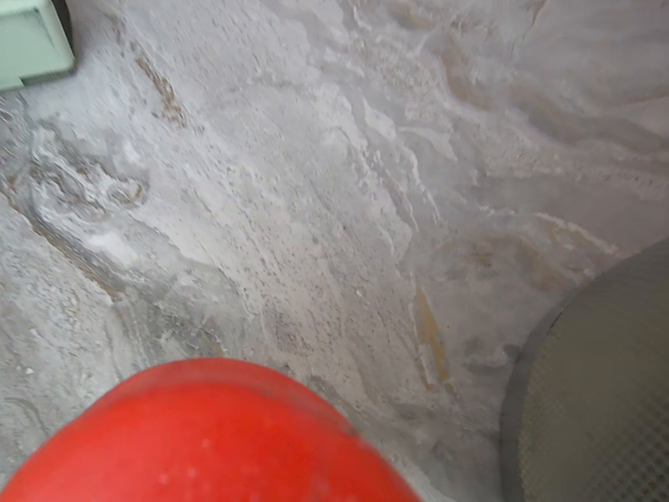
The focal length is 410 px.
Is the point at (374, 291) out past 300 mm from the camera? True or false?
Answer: false
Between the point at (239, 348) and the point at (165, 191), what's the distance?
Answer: around 107 mm
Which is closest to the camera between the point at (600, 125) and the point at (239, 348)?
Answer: the point at (239, 348)
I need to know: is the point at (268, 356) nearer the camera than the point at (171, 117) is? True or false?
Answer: true
